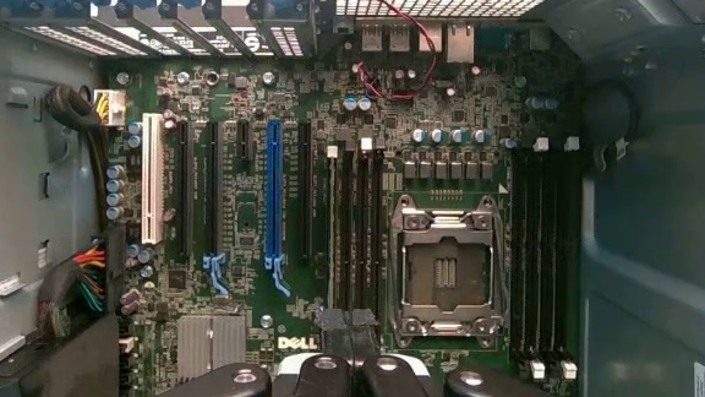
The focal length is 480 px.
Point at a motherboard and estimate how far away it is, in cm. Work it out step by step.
Location: (284, 194)
Endpoints: (108, 214), (578, 208)
Size in pixels = √((578 - 108)² + (214 - 208)²) = 470 px
True size ≈ 31.9 cm
Distance from the camera = focal length · true size / size in pixels = 480 · 31.9 / 470 = 32.6 cm
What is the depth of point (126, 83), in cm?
33.3
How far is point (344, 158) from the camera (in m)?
0.327
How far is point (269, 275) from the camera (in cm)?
33.0
